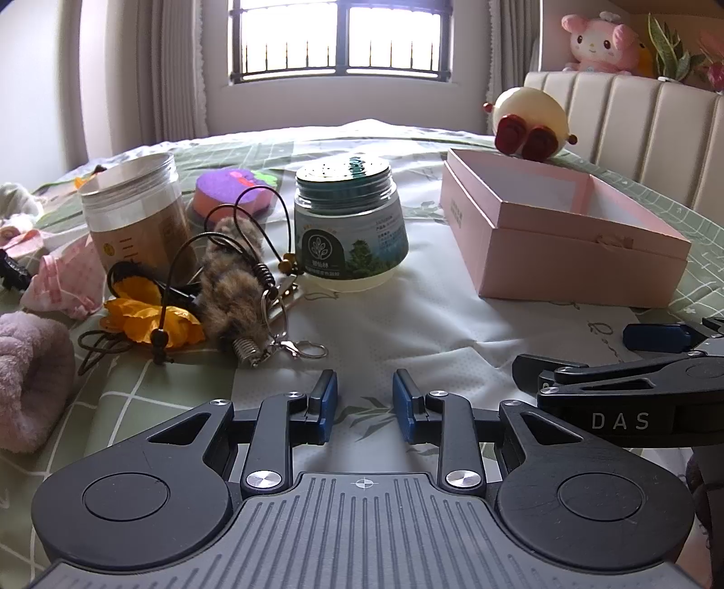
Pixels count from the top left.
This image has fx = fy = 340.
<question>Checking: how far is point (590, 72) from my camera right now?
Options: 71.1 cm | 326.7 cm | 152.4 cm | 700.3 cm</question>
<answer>71.1 cm</answer>
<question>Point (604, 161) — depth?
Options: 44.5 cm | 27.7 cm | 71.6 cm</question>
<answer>71.6 cm</answer>
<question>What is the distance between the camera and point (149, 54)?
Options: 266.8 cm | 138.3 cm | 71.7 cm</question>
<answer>138.3 cm</answer>
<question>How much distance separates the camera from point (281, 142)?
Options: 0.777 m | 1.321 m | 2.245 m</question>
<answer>0.777 m</answer>
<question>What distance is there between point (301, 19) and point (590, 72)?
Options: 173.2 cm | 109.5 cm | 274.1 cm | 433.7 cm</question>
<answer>173.2 cm</answer>
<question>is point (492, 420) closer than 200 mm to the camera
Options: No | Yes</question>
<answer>Yes</answer>
